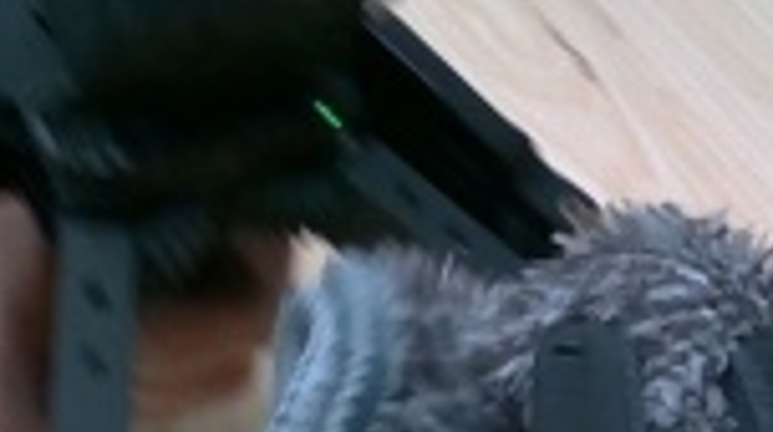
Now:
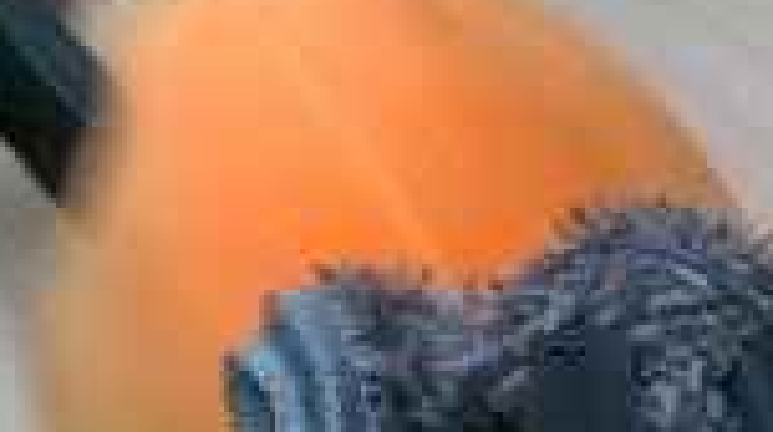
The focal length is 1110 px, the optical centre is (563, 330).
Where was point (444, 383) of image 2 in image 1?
moved
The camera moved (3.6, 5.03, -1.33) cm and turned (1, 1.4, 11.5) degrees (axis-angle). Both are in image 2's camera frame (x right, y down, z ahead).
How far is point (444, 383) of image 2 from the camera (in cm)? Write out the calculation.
Same point in image 1: it moved, so can't triangulate
Depth by eye ≈ 8.9 cm
